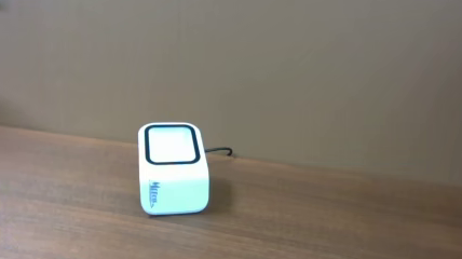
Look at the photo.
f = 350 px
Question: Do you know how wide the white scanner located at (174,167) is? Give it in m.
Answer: Around 0.086 m, I'd say.

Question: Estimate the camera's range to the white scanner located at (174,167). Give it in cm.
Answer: Estimated at 44.9 cm.

